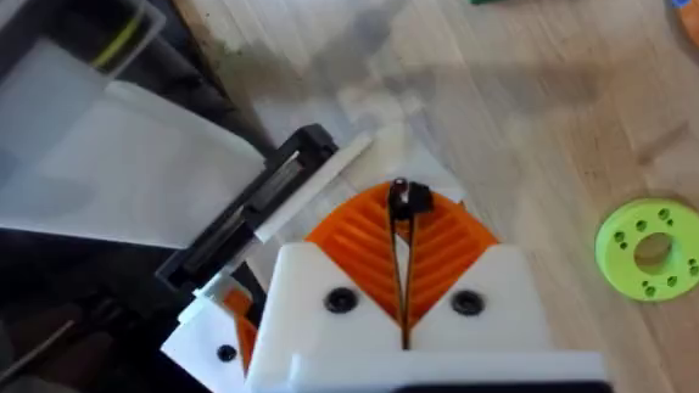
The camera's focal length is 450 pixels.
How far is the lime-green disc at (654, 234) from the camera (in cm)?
38.4
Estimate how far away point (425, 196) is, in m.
0.150
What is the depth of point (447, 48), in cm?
37.1
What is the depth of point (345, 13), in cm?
37.3
